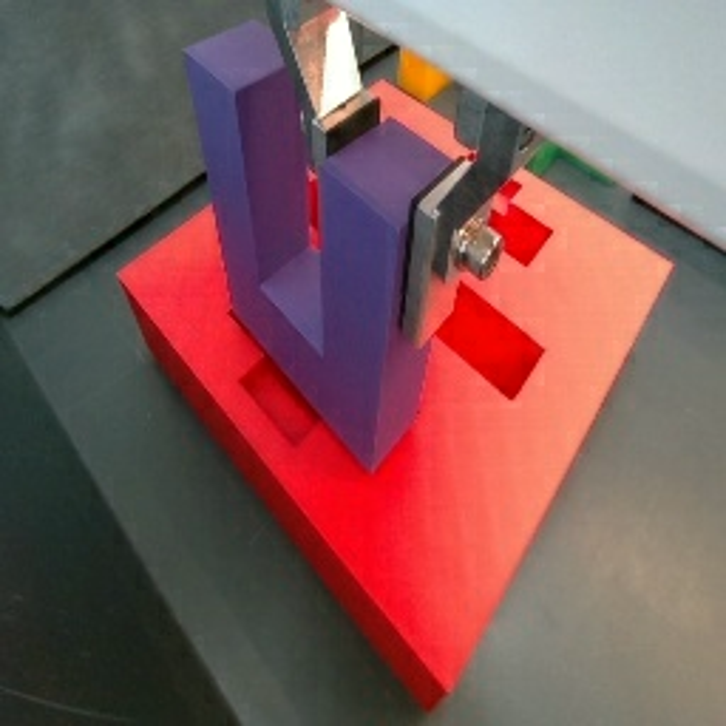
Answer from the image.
closer: point 344,83 or point 285,165	point 344,83
camera proximity point 211,364 vs point 29,341	point 211,364
point 202,673 z distance from camera (cm)	20.1
depth of point 375,381 (cm)	15.5
measured depth of point 285,523 (cm)	22.5
